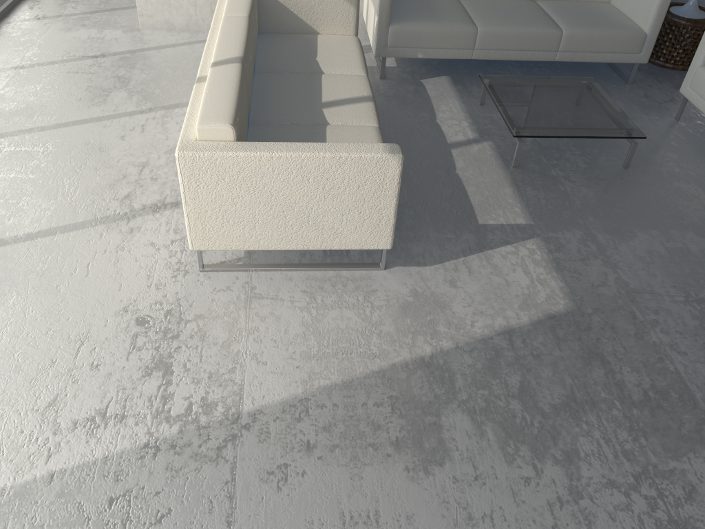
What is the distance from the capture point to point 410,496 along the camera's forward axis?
181cm

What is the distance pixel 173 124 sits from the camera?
3463 millimetres

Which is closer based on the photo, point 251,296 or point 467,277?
point 251,296

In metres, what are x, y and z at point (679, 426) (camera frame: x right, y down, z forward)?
(1.10, 0.55, 2.06)

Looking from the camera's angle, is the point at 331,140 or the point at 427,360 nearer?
the point at 427,360

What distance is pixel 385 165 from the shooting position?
7.21 feet

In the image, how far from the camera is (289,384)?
82.9 inches

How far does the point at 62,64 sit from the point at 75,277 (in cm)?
220

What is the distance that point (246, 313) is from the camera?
235cm

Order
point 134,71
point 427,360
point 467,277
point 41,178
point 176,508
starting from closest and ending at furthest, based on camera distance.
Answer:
point 176,508 → point 427,360 → point 467,277 → point 41,178 → point 134,71

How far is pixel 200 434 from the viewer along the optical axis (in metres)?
1.94

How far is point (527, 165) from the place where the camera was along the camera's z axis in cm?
333

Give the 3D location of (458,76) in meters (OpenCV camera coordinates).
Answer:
(0.73, -1.29, 4.20)

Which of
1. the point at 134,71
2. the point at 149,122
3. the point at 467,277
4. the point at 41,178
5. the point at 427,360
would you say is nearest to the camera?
the point at 427,360

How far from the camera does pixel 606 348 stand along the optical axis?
2320 mm

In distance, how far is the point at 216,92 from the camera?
2324mm

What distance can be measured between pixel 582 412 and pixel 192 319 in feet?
4.73

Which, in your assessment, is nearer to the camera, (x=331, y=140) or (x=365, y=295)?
(x=365, y=295)

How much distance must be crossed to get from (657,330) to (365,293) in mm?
1158

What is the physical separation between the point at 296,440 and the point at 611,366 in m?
1.19

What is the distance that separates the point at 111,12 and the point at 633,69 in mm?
3913

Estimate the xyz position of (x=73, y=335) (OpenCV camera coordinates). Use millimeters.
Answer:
(-1016, 257, 2222)

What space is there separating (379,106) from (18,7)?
3.11 metres
